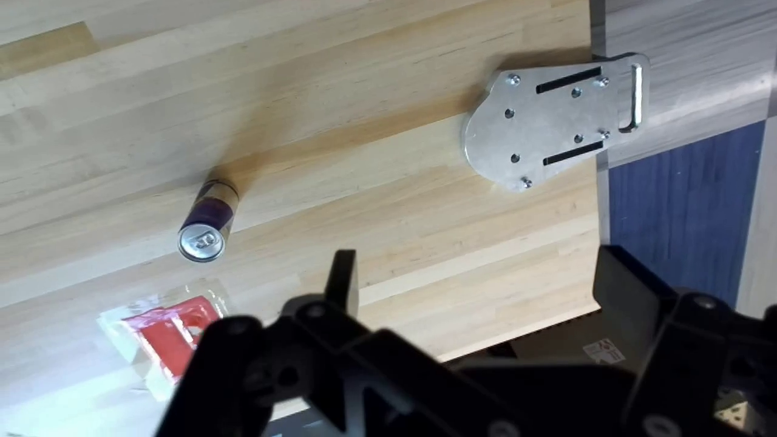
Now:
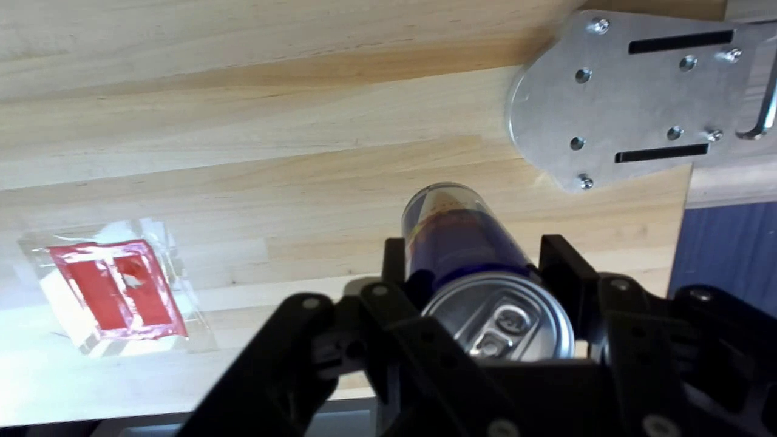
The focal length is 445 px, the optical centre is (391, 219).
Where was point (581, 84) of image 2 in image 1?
[510, 119]
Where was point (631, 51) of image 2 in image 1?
[538, 91]
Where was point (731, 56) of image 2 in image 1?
[602, 83]
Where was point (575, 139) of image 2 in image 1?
[514, 155]
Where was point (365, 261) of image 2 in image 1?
[377, 273]
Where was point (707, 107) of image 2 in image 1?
[597, 115]
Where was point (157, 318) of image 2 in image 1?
hidden
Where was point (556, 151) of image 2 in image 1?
[503, 166]
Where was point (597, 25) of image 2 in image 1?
[512, 80]
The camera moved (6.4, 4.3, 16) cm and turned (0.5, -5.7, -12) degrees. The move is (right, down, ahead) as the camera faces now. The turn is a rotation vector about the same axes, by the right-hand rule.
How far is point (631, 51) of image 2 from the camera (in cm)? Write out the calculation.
Same point in image 1: (538, 91)
Lens distortion: small
Corrected for the turn = (538, 91) rotated by (-0.5, 5.7, 12) degrees = (613, 129)
Disparity in y = 129 - 51 = 78 px
Pixels from centre = 129 - 219 = -90 px
Depth = (focal length * move down - pixels from centre * move ahead) / disparity = (445 * 4.3 - (-90) * 16) / 78 = (1913.5 - (-1440)) / 78 = 3353.5 / 78 = 43.0 cm
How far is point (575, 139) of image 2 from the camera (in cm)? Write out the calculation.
Same point in image 1: (514, 155)
Lens distortion: small
Corrected for the turn = (514, 155) rotated by (-0.5, 5.7, 12) degrees = (573, 189)
Disparity in y = 189 - 139 = 50 px
Pixels from centre = 189 - 219 = -30 px
Depth = (focal length * move down - pixels from centre * move ahead) / disparity = (445 * 4.3 - (-30) * 16) / 50 = (1913.5 - (-480)) / 50 = 2393.5 / 50 = 47.9 cm
